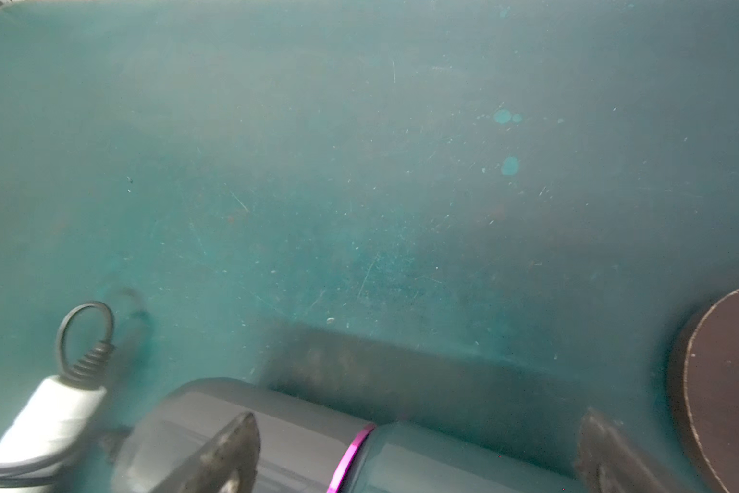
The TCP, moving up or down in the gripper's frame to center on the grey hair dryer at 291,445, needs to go 55 millimeters down.
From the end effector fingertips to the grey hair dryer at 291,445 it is 86 millimeters.
